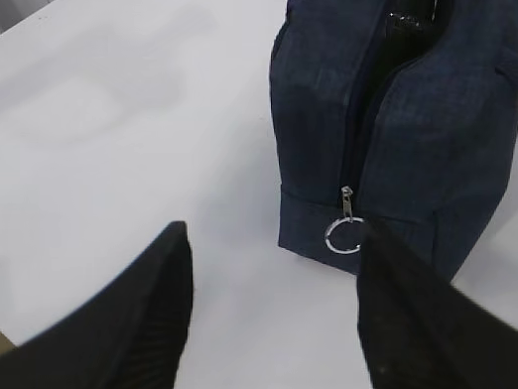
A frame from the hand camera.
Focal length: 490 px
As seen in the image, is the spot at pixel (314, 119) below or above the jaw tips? above
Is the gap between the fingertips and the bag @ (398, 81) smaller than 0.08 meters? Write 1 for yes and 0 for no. 0
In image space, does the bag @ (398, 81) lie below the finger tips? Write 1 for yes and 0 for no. 0
